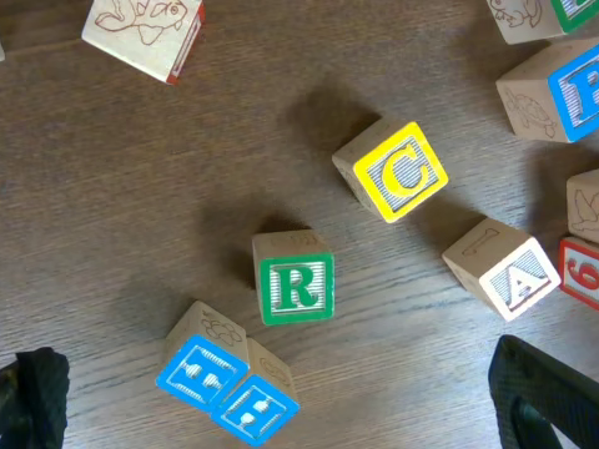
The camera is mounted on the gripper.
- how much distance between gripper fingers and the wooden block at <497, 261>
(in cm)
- 12.9 centimetres.
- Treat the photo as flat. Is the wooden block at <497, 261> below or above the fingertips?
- Above.
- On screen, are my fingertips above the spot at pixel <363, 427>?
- Yes.
